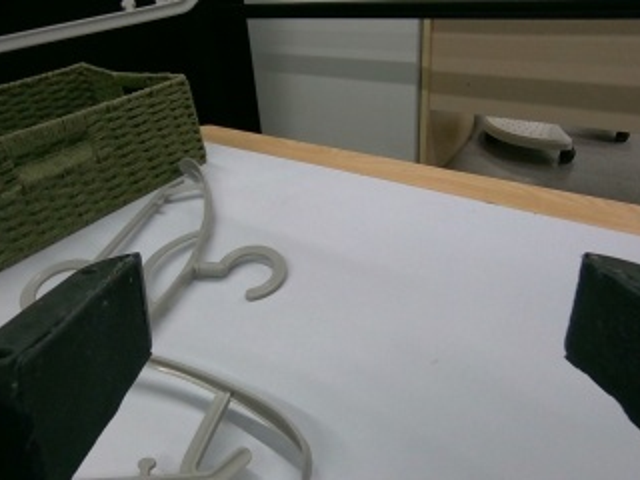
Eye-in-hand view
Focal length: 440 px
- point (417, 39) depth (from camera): 140.7cm.
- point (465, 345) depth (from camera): 30.4cm.
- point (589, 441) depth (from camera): 24.0cm.
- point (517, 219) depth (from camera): 42.5cm.
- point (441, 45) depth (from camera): 141.2cm.
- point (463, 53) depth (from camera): 138.7cm.
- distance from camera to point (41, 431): 5.9cm.
